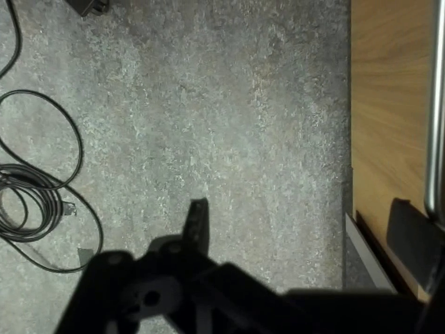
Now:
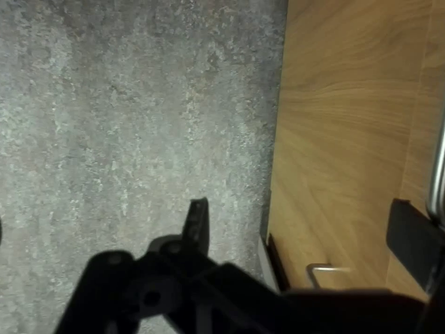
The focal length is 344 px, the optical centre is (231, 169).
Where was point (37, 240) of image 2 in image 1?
[133, 236]
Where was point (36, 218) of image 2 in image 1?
[130, 217]
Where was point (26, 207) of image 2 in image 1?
[120, 208]
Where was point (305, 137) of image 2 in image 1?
[395, 111]
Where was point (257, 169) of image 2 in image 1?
[332, 147]
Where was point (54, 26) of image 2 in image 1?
[121, 38]
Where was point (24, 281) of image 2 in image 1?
hidden
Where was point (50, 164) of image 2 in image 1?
[135, 167]
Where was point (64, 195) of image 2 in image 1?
[151, 193]
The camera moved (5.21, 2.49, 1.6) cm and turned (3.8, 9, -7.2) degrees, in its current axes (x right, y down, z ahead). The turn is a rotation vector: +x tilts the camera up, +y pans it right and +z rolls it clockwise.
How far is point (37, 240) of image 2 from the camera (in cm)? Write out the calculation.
In image 1: (133, 236)
Lens distortion: small
With the camera's turn undone = (133, 236) rotated by (-3.8, -9, 7.2) degrees = (59, 248)
Parallax in x = 59 - 37 = 22 px
Pixels from centre = 59 - 231 = -172 px
Depth = (focal length * move right - pixels from centre * move ahead) / parallax = (344 * 5.21 - (-172) * 1.6) / 22 = (1792.24 - (-275.2)) / 22 = 2067.44 / 22 = 94.0 cm
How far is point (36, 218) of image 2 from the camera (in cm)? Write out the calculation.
In image 1: (130, 217)
Lens distortion: small
With the camera's turn undone = (130, 217) rotated by (-3.8, -9, 7.2) degrees = (59, 227)
Parallax in x = 59 - 36 = 23 px
Pixels from centre = 59 - 231 = -172 px
Depth = (focal length * move right - pixels from centre * move ahead) / parallax = (344 * 5.21 - (-172) * 1.6) / 23 = (1792.24 - (-275.2)) / 23 = 2067.44 / 23 = 89.9 cm
